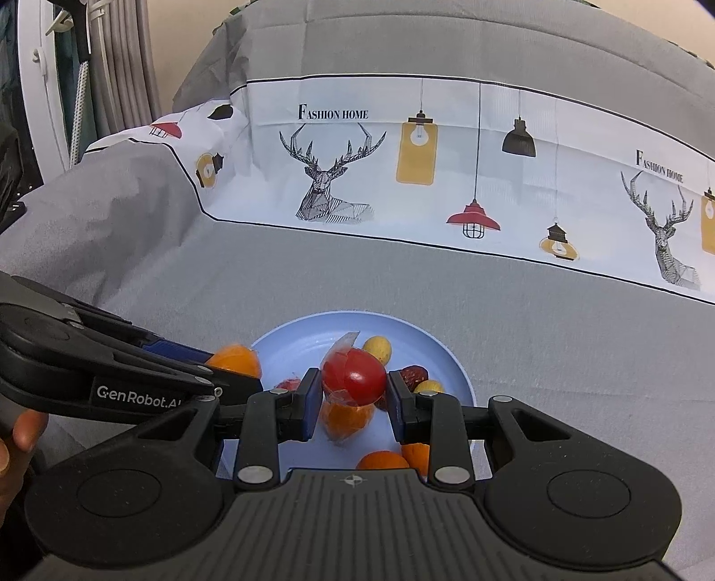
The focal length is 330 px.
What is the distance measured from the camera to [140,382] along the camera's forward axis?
8.7 cm

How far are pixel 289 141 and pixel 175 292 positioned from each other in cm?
34.5

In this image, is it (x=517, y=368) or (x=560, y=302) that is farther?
(x=560, y=302)

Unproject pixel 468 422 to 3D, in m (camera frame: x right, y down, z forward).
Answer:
(0.032, 0.035, 0.087)

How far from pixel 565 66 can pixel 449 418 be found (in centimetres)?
61.6

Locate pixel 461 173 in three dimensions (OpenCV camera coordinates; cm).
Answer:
(16.7, -20.0, 48.4)

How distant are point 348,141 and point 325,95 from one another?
0.326 feet

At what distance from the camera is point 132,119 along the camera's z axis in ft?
2.341

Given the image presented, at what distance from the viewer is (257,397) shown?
93 mm

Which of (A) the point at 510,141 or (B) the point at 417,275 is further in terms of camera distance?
(A) the point at 510,141

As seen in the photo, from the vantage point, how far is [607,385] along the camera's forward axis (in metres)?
0.252

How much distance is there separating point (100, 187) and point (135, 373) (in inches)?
15.60

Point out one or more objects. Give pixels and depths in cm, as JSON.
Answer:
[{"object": "wrapped red tomato", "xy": [353, 376], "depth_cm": 13.8}, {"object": "plate", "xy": [428, 340], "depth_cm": 28.6}]

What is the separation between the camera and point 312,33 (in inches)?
18.42

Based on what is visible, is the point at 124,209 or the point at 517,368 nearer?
the point at 517,368

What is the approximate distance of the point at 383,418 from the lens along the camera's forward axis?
9.86 inches

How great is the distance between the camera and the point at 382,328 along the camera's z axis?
12.01 inches

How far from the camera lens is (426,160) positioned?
0.497m
